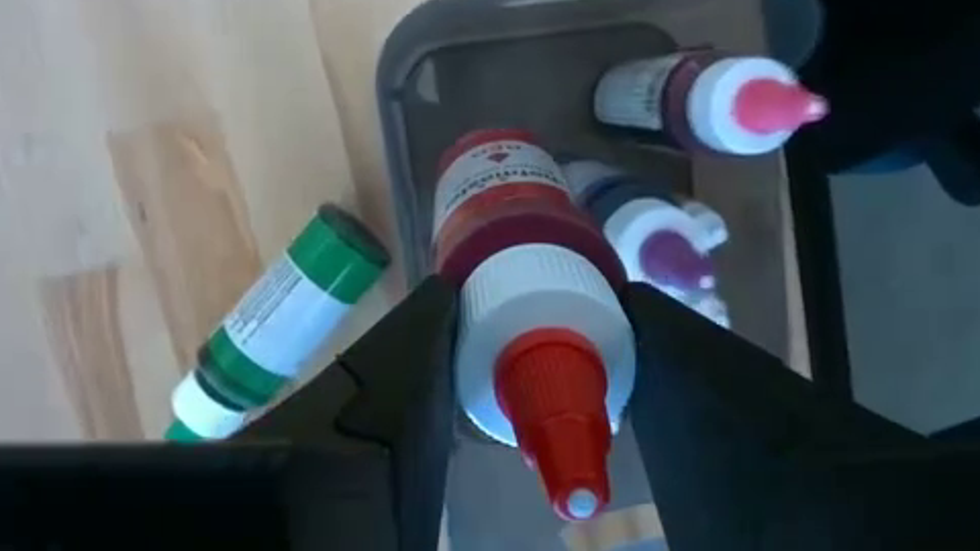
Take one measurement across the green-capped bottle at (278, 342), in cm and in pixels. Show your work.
True size ≈ 3.3 cm
Opposite edges: (236, 306), (304, 365)
Size in the image = √((304 − 236)² + (365 − 306)²) = 90 px
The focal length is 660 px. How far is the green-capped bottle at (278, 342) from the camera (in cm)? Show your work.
Distance = focal length × true size / size in the image = 660 × 3.3 / 90 = 24.2 cm
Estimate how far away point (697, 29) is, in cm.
28.3
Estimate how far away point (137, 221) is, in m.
0.258
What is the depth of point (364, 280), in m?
0.248
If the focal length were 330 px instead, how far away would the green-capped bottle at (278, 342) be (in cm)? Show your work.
Distance = focal length × true size / size in the image = 330 × 3.3 / 90 = 12.1 cm
